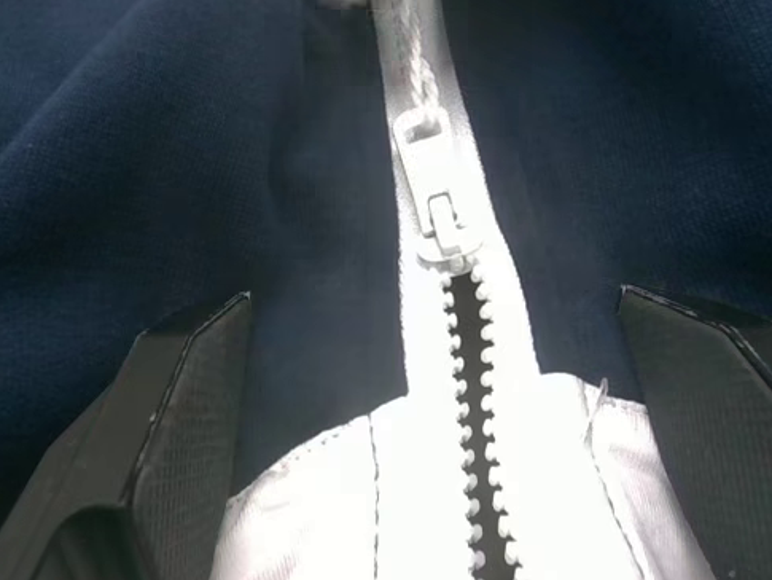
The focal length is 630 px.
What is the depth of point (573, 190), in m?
0.106
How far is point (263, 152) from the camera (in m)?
0.099
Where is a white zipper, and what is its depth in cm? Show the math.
Pixel: (459, 279)
Opposite edges: (401, 284), (515, 269)
Span in the image = √((515 − 401)² + (284 − 269)²) = 115 px
Actual span ≈ 1.9 cm
Distance from the camera = focal length × actual span ÷ span in the image = 630 × 1.9 ÷ 115 = 10.4 cm
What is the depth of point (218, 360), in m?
0.084
